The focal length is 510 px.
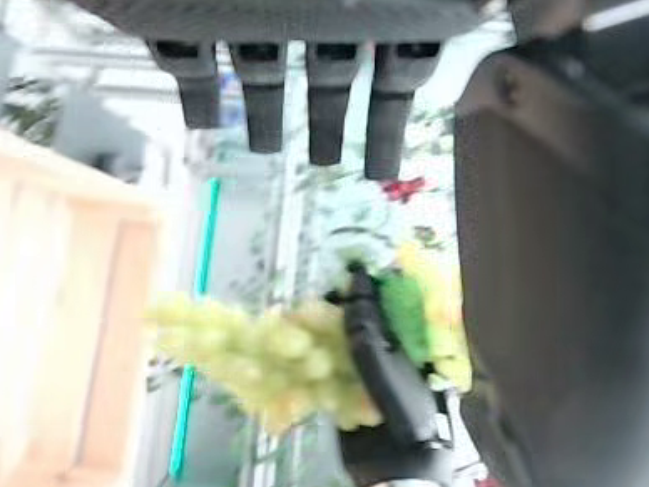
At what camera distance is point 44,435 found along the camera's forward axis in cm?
60.9

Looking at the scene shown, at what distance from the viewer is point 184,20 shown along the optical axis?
2.87 inches

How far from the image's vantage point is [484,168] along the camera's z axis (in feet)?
0.249

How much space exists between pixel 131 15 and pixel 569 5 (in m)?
0.058

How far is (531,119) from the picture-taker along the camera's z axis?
0.065 m

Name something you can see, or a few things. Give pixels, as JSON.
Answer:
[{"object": "grapes", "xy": [265, 360]}]

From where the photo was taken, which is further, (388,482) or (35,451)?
(35,451)

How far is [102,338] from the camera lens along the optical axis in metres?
0.628

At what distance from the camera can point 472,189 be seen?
8.0 cm

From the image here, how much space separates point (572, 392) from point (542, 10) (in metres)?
0.052

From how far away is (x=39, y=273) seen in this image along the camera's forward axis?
604mm

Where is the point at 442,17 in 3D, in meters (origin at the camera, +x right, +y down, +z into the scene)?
(0.017, -0.032, 0.071)

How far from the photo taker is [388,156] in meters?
0.152

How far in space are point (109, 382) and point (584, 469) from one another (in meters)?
0.633

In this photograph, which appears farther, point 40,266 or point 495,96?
point 40,266

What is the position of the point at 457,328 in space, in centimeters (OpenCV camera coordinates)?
(8.9, 5.7, 35.8)

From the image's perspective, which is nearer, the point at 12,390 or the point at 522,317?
the point at 522,317

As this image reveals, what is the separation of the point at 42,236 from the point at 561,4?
0.653m
